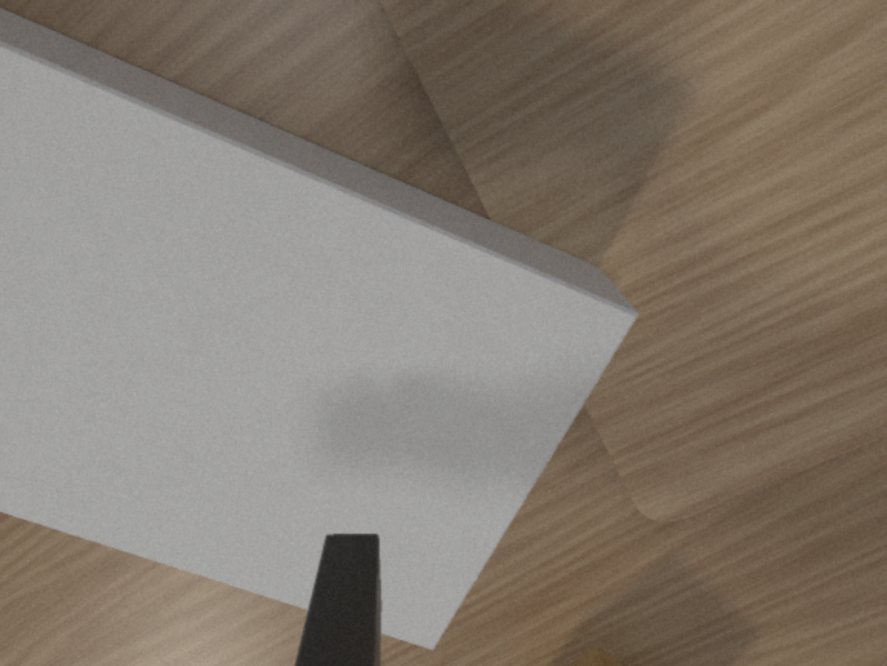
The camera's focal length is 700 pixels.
The box at (215, 326) sits on which side of the fingers, left or right?

Left.

in my own camera frame should I move up or down so I'm pointing straight at the box at (215, 326)

Up.

side-to-side offset of the point at (22, 543) from fingertips
(in mm)

157 mm to the left.

By how much should the gripper move forward to bring its tips level with the box at (215, 326) in mm?

Approx. 64 mm.

I'd like the distance from the camera to the point at (22, 543). (in mm)

Approx. 220 mm.

